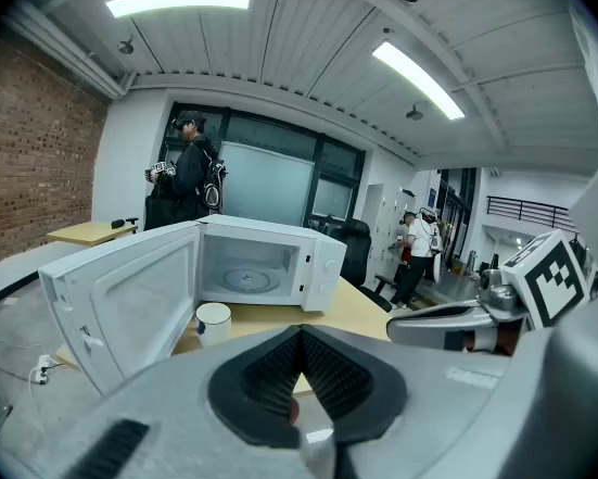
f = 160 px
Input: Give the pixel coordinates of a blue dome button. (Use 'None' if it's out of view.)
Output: None
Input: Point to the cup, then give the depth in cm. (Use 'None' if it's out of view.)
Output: (213, 322), 27.4 centimeters
